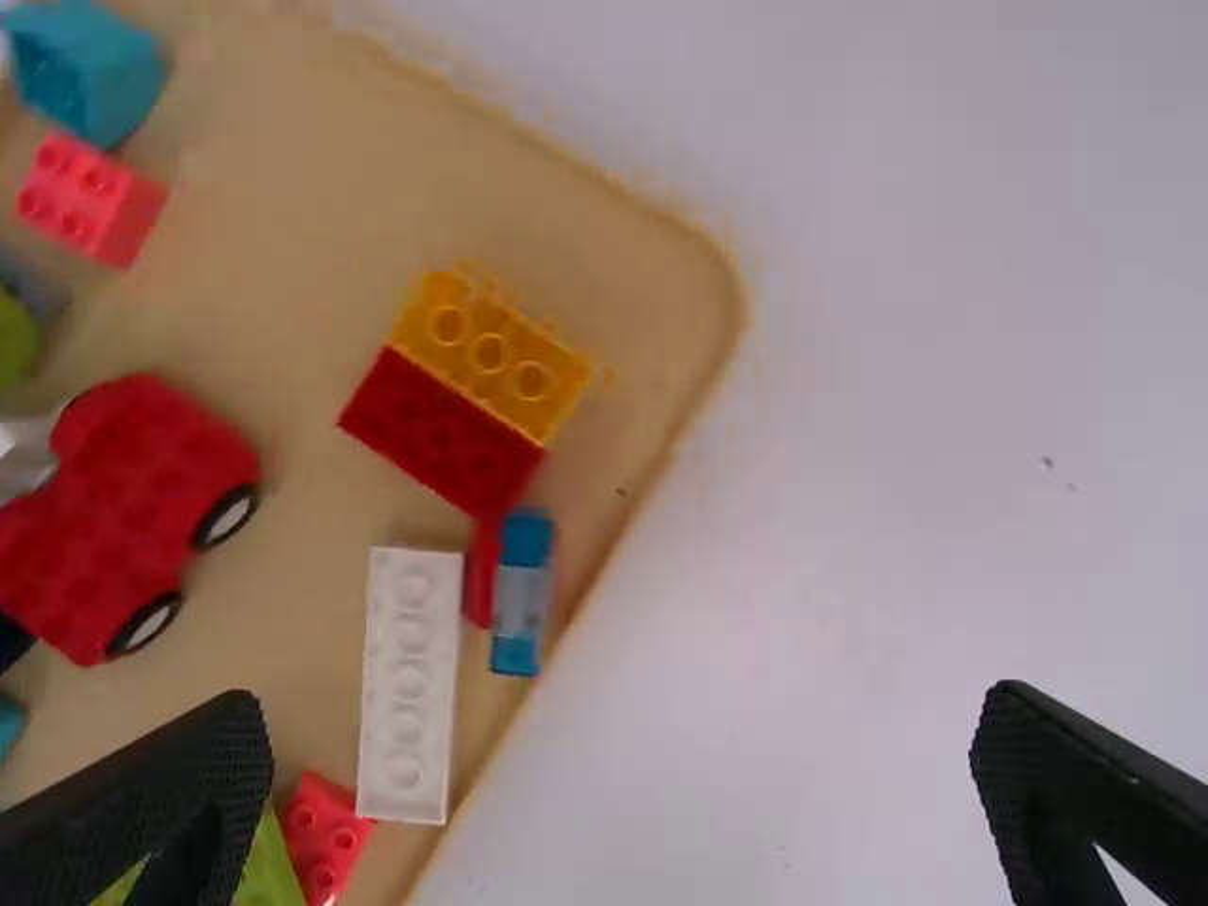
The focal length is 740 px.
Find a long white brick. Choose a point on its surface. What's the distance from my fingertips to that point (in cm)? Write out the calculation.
Where the fingertips would meet: pixel (623, 727), depth ~ 9.5 cm
Long white brick: pixel (410, 684), depth ~ 25.6 cm
Ahead = object depth - fingertip depth = 25.6 - 9.5 = 16.1 cm
Right of the fingertips ~ -7.4 cm
Down from the fingertips ~ 4.4 cm
Distance = sqrt(ahead**2 + right**2 + down**2) = sqrt(16.1**2 + (-7.4)**2 + 4.4**2) = 18.3 cm
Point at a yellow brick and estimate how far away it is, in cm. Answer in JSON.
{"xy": [495, 353], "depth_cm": 24.5}
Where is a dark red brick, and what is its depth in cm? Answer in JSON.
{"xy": [442, 431], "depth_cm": 24.5}
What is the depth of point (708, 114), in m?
0.259
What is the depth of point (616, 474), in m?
0.265
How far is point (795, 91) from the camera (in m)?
0.258
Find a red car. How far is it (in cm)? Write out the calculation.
Pixel: (134, 510)
Opposite edges: (36, 637), (199, 403)
Apparent span = sqrt((199 - 36)**2 + (637 - 403)**2) = 285 px
Real span ~ 9.5 cm
Distance = focal length * real span / apparent span = 740 * 9.5 / 285 = 24.7 cm
